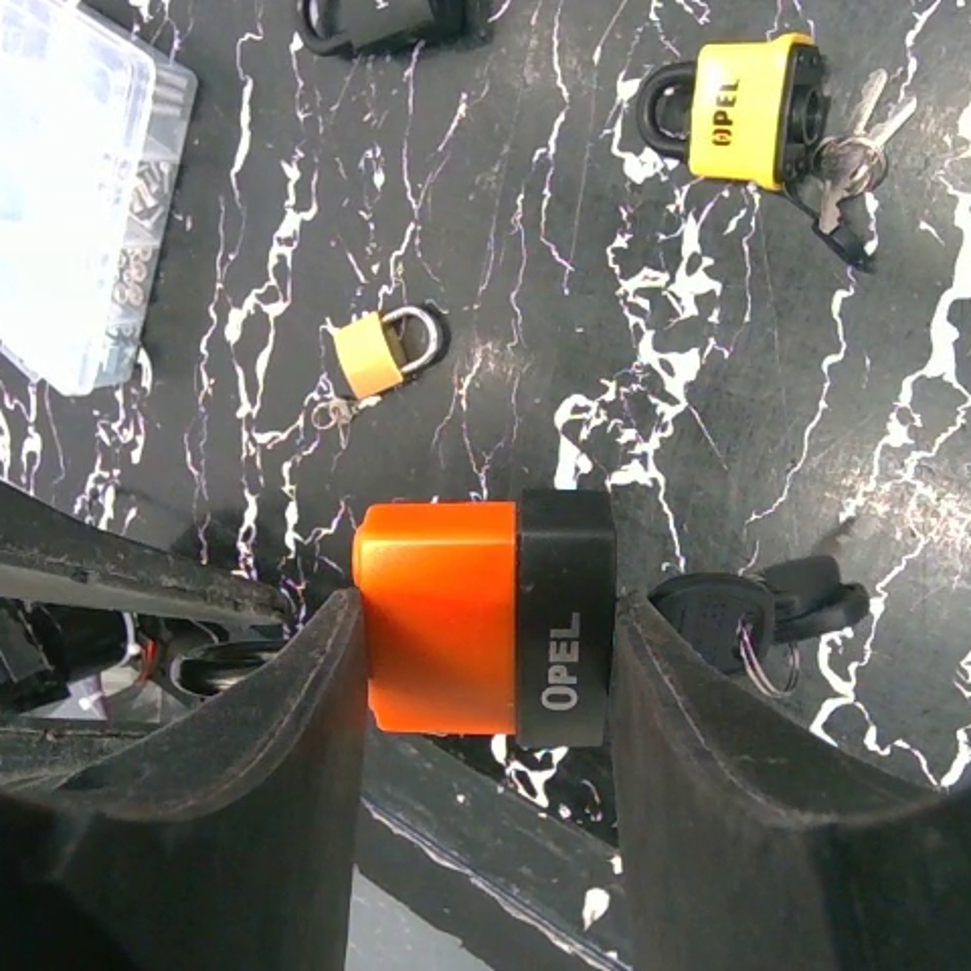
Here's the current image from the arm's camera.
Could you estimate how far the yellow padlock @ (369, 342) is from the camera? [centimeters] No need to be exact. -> 43 centimetres
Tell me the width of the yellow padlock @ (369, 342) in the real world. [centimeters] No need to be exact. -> 4 centimetres
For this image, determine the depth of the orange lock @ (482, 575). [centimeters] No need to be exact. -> 14 centimetres
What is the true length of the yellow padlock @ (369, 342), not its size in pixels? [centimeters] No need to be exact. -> 5 centimetres
